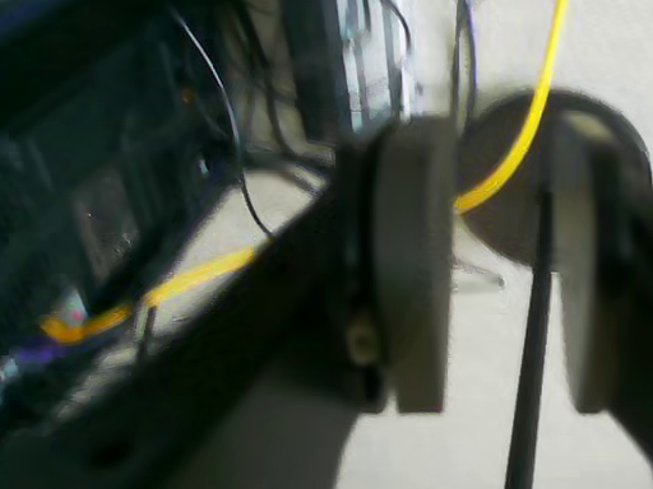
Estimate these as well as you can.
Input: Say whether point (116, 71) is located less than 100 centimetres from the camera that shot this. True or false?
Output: True.
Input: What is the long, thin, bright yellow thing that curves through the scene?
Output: A yellow cable
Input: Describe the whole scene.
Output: Two blurred gripper jaws with pale pads fill much of the foreground, above a pale surface. A yellow cable runs behind them, with dark, open-looking equipment and thin black wires on the left. On the right is a round, dark disc with a thin black rod or cord in front of it.
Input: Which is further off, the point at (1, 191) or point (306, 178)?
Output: Point (306, 178).
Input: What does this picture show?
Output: A close-up, blurry view past a gripper's two jaws toward a pale surface with cables, dark equipment and a round dark base.
